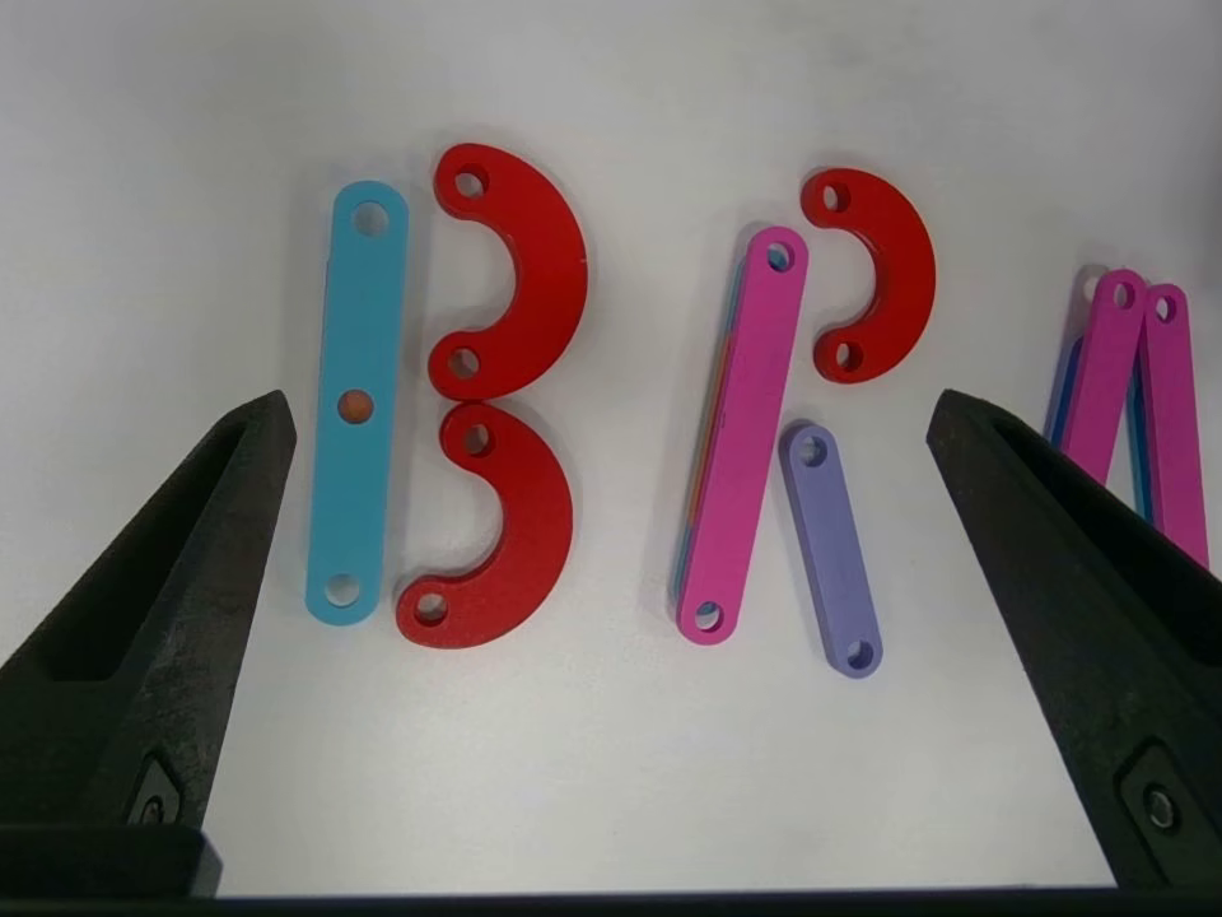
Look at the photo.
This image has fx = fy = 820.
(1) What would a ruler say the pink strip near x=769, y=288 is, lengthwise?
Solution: approximately 13.1 cm
